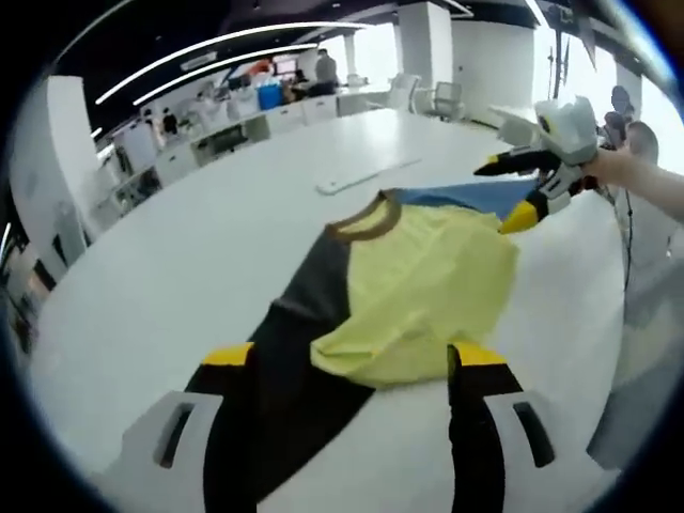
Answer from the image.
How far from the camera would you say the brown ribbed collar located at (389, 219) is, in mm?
343
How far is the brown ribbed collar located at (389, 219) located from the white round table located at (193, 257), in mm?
340
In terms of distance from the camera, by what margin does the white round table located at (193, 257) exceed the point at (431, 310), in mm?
102
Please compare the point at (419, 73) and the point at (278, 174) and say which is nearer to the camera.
point at (278, 174)
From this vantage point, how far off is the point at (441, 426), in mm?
140
